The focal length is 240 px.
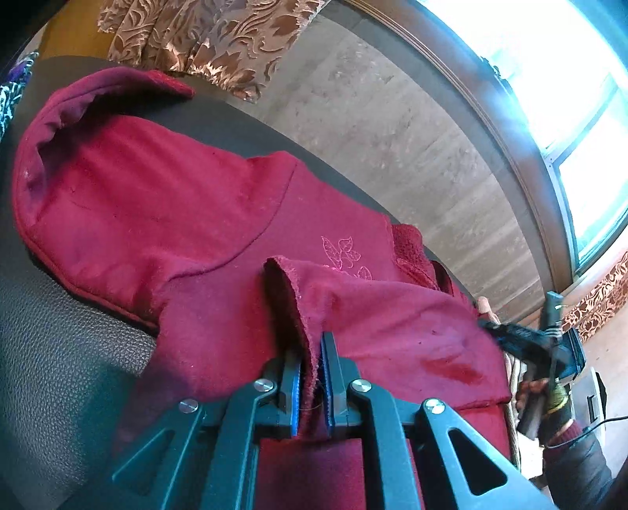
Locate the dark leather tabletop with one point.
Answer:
(59, 353)

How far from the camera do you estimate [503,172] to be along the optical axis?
1.500ft

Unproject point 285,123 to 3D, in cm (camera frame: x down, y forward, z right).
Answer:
(-33.9, 46.8, -5.5)

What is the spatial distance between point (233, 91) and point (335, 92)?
0.734ft

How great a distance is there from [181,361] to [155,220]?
0.265 feet

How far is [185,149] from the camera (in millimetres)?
155

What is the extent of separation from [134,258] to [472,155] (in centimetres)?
66.7

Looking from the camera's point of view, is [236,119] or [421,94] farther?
[421,94]

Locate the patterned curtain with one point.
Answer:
(207, 35)

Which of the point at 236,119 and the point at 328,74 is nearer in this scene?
the point at 236,119

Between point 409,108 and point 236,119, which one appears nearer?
point 236,119

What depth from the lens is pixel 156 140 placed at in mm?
133

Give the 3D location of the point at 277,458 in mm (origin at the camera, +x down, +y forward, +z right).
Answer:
(80, 83, -14)

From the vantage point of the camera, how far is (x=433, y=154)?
18.58 inches

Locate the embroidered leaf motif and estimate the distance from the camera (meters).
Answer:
[343, 255], 0.180 meters

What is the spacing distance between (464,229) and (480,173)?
183mm

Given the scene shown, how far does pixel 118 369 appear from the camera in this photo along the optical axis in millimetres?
71

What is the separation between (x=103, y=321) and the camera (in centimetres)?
7.6

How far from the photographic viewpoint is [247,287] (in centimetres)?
12.4

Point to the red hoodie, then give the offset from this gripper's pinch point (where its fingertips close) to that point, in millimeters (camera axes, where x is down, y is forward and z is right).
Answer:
[165,219], offset (-67, -10, -84)

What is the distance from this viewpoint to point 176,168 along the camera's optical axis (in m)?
0.139
